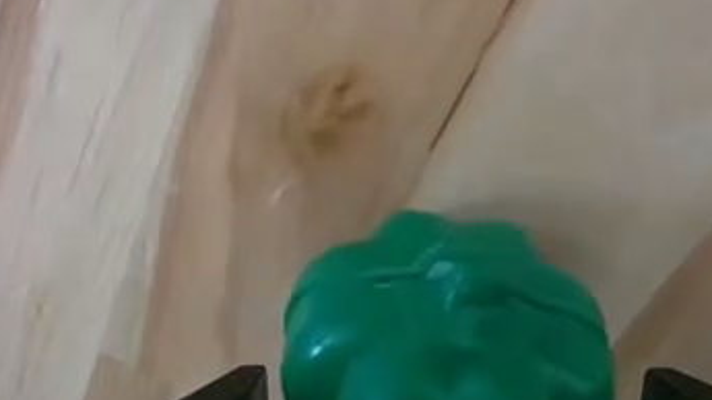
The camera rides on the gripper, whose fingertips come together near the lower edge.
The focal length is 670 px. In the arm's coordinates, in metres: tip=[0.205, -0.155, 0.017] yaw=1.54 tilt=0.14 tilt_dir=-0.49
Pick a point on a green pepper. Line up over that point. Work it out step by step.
Green pepper: at (446, 372)
Spot straight below the gripper: (457, 395)
Offset right in the picture ~ -0.002 m
Offset up in the picture ~ 0.012 m
Picture right, in the arm's axes = (cos(yaw), sin(yaw)) = (cos(1.54), sin(1.54)) = (0.031, 1.000)
Picture up, in the arm's axes = (-sin(yaw), cos(yaw)) = (-1.000, 0.031)
Move = offset right * picture right + offset up * picture up = -0.002 * (0.031, 1.000) + 0.012 * (-1.000, 0.031) = (-0.012, -0.002) m
New position = tip + move = (0.205, -0.155) + (-0.012, -0.002) = (0.193, -0.157) m
Distance to move = sqrt((-0.012)**2 + (-0.002)**2) = 0.012 m
Already lined up (within 0.02 m)? 0.012 < 0.02, so yes
